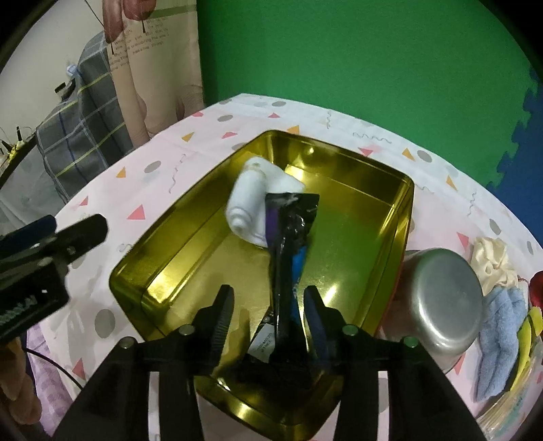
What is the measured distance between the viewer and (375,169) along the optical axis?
184mm

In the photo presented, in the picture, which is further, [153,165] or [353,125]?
[353,125]

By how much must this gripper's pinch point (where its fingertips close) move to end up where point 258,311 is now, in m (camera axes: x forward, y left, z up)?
(0.026, 0.009, -0.024)

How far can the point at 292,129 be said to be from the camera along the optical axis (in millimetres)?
311

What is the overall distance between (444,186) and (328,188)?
19.4 centimetres

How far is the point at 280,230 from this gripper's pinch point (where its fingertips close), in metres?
0.046

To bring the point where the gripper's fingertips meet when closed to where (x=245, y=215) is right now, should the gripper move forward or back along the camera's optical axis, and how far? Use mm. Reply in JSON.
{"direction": "forward", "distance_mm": 31}

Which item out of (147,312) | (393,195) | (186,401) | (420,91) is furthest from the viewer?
(420,91)

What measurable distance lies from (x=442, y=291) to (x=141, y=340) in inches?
9.67

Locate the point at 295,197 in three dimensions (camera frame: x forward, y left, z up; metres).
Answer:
(0.175, -0.023, 0.031)

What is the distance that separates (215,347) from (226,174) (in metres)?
0.166

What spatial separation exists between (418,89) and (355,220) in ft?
0.942

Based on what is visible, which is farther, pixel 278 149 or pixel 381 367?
pixel 278 149

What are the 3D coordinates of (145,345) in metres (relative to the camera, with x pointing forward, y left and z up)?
(0.067, 0.051, -0.046)

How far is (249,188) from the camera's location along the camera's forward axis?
6.80 inches

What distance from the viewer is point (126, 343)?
0.061 meters

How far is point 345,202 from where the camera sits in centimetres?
21.1

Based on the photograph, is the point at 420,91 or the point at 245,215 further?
the point at 420,91

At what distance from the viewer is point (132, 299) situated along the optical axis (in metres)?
0.143

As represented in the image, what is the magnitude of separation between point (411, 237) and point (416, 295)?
9.3 centimetres

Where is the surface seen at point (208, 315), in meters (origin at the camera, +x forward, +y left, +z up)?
(0.087, 0.027, -0.037)

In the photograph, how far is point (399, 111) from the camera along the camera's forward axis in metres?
0.273

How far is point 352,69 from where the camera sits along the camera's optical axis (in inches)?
10.72

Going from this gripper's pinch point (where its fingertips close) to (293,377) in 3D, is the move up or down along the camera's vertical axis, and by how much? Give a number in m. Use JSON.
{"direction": "down", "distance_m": 0.051}

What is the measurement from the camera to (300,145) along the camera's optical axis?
0.716 feet

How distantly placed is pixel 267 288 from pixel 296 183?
102 mm

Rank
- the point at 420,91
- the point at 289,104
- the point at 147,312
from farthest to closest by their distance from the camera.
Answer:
the point at 289,104 → the point at 420,91 → the point at 147,312
